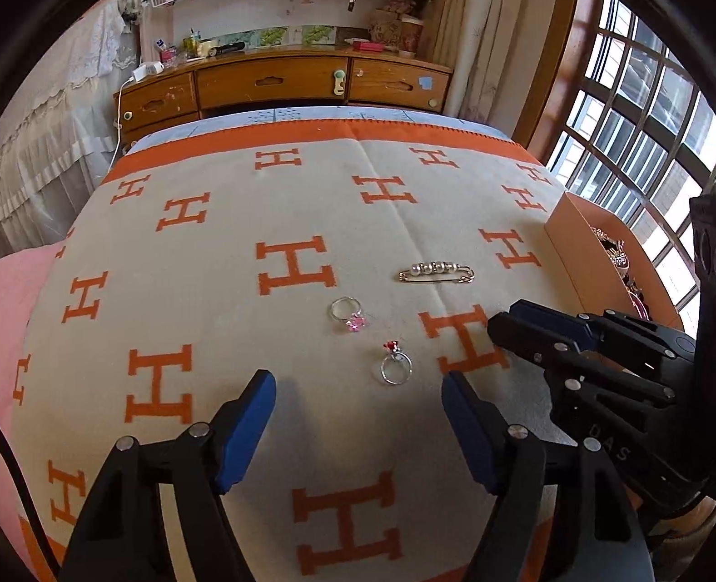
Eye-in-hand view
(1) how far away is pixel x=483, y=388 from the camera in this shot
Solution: Measured from the camera, pixel x=483, y=388 is 13.3 cm away.
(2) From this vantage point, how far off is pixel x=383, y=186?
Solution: From the lens, pixel x=383, y=186 is about 23.5 cm away.
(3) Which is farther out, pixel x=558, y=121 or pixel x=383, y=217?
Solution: Comparing pixel x=383, y=217 and pixel x=558, y=121, the more distant object is pixel x=558, y=121.
